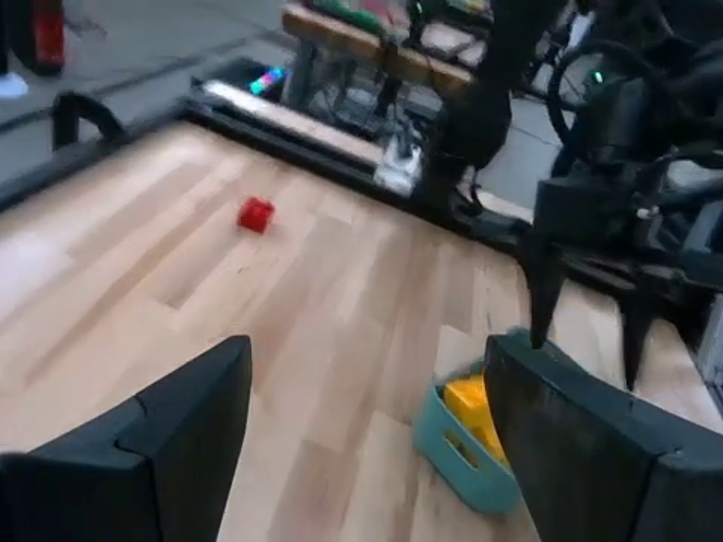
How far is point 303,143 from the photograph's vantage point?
0.71 meters

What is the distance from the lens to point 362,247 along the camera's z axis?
564 mm

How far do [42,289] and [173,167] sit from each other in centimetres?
24.5

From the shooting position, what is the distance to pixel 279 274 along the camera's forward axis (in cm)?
47.6

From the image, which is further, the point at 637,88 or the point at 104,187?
the point at 104,187

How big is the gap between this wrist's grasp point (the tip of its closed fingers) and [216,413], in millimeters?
41

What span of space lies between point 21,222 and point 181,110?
0.31m

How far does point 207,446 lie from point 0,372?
1.016 ft

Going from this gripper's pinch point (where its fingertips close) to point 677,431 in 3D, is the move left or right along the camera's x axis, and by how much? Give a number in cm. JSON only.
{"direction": "right", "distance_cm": 4.0}

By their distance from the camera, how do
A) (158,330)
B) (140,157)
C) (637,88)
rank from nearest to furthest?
(637,88) → (158,330) → (140,157)

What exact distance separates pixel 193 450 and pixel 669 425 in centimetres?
6.7

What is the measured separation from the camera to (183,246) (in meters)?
0.46

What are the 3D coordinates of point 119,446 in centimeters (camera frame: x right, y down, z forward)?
(-3.0, 2.2, 5.8)

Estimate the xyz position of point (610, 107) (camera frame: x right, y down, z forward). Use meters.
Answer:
(0.164, -0.108, 0.333)

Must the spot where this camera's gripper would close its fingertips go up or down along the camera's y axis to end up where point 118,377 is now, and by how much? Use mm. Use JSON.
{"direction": "down", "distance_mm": 54}

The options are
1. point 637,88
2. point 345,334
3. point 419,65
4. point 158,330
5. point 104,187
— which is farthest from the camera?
point 419,65

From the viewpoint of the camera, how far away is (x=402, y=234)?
62.1 centimetres

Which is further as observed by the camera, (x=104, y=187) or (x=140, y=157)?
(x=140, y=157)

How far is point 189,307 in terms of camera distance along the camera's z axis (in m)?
0.40

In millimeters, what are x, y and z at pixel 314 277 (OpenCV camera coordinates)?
(-48, 7, 489)

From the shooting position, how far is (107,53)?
2982mm

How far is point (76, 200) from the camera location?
0.46 m

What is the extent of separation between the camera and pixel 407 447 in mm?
367

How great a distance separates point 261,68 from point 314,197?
62.64 inches

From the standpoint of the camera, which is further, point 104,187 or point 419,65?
point 419,65

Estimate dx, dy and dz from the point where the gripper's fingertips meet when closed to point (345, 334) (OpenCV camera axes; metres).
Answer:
(-0.017, 0.038, 0.331)

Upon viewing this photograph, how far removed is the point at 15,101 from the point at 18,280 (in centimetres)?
244.4
